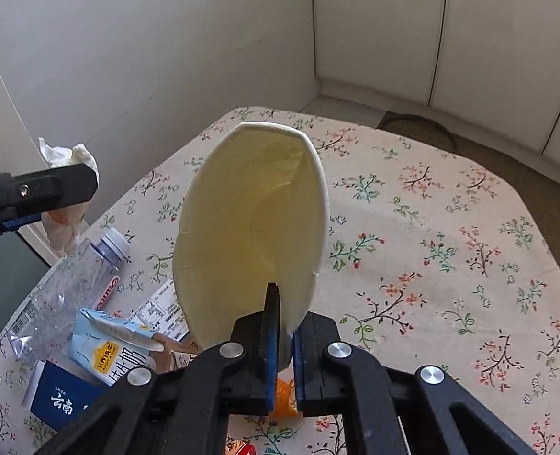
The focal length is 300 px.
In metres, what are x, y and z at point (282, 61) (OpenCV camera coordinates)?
(0.005, -0.470, 0.742)

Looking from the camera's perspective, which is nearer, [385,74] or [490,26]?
[490,26]

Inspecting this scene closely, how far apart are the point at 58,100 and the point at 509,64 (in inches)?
38.96

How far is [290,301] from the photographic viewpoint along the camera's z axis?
0.092m

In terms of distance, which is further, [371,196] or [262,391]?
[371,196]

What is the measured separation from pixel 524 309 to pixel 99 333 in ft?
1.276

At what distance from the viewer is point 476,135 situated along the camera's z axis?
743 millimetres

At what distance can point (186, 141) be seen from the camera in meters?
0.592

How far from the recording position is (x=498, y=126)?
2.160 ft

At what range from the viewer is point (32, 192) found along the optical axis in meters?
0.089

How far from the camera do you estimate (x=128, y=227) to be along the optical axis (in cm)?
31.8

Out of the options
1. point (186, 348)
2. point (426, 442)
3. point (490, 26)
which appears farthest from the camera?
point (490, 26)

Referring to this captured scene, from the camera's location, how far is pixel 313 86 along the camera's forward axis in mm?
945

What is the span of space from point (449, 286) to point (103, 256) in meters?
0.329

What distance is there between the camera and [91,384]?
167mm

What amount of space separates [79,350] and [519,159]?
109.6 centimetres

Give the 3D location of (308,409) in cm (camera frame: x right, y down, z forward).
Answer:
(0.7, 4.7, 6.5)

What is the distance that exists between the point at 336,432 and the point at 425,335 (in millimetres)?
107

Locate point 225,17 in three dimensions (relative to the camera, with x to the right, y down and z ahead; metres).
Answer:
(-0.120, -0.449, 0.511)

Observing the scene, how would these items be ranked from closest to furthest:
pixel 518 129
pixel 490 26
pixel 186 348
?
pixel 186 348 < pixel 490 26 < pixel 518 129

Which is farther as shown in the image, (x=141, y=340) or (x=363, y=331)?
(x=363, y=331)

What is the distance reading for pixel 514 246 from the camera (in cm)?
25.3

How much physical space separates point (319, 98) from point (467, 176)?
2.606ft
